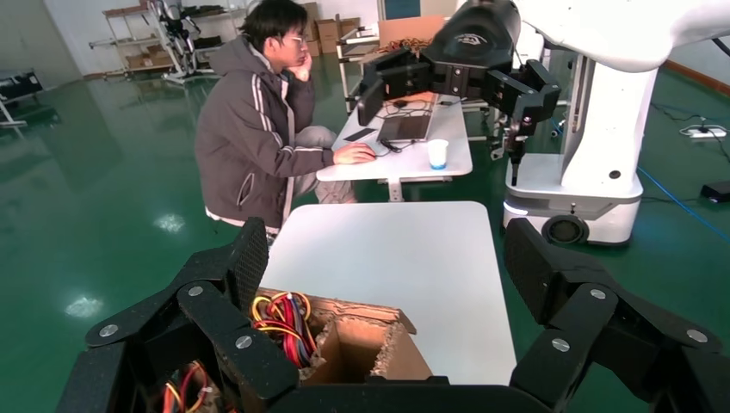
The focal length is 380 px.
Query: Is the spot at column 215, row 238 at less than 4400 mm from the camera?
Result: yes
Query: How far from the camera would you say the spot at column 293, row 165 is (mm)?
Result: 1494 mm
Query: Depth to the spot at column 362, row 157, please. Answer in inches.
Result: 57 in
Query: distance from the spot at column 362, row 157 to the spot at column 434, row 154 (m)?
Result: 0.29 m
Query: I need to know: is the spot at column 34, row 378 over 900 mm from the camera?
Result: yes
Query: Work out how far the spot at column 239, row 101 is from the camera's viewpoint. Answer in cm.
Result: 144 cm
